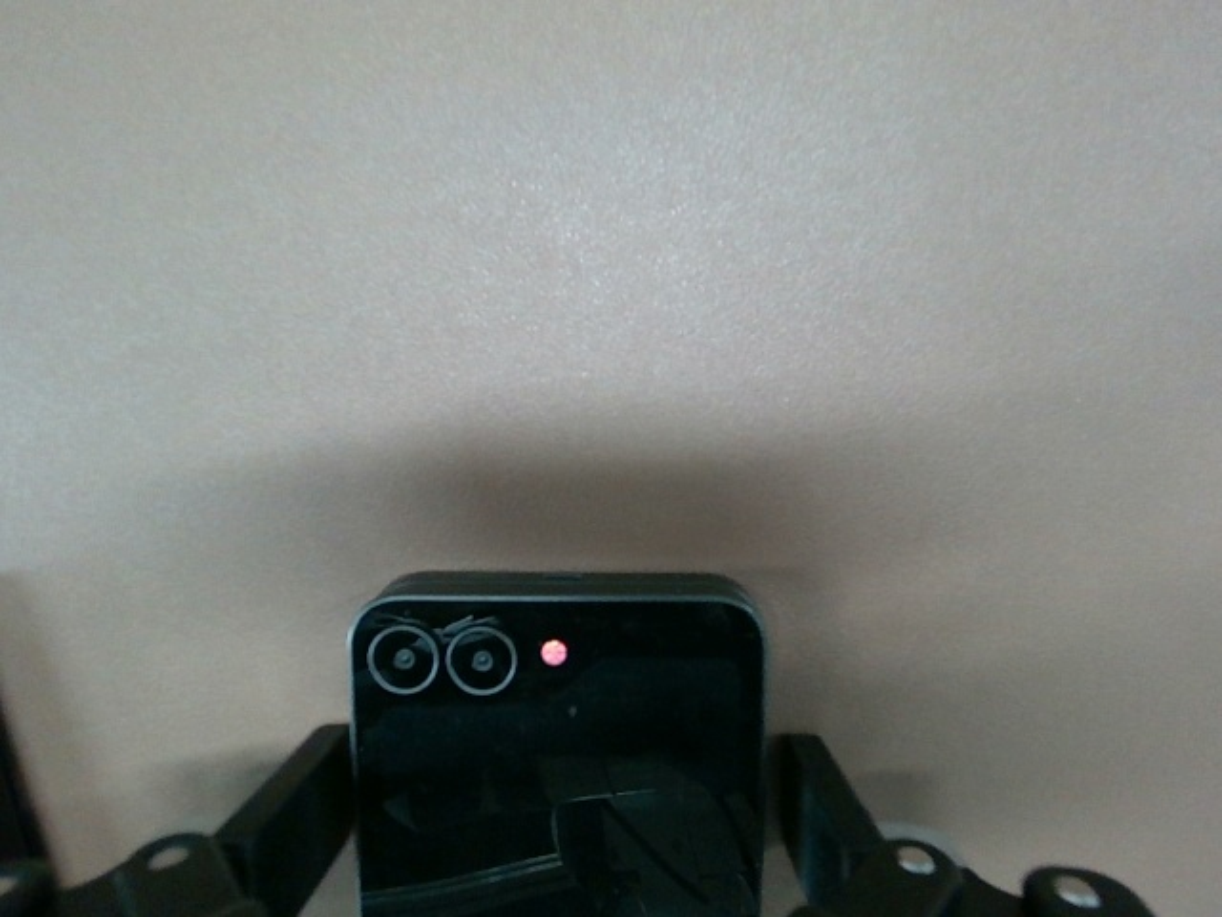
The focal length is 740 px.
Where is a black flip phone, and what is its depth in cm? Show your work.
Position in the image: (558, 730)
Edges: (354, 745), (760, 745)
Size in the image = 760 − 354 = 406 px
Actual size ≈ 6.9 cm
Depth = focal length × actual size / size in the image = 740 × 6.9 / 406 = 12.6 cm
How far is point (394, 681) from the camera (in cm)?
12.3
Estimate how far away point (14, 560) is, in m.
0.136
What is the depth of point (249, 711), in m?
0.140
